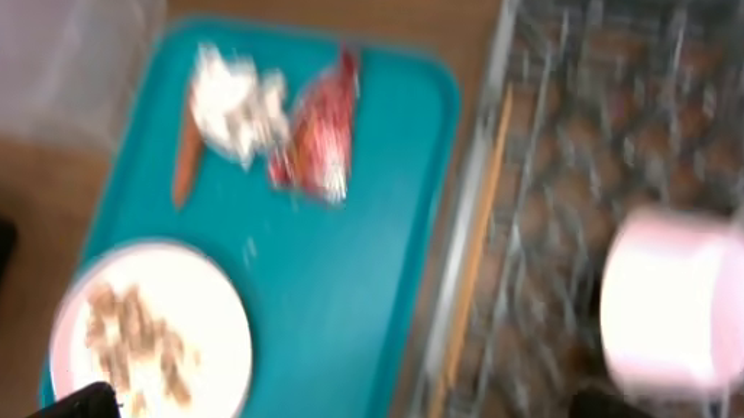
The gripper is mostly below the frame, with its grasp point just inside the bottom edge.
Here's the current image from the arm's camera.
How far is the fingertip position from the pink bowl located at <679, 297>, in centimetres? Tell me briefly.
Around 24.6 centimeters, I'd say.

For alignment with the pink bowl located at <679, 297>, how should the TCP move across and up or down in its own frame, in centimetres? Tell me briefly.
Move 18.5 centimeters right and 6.6 centimeters down.

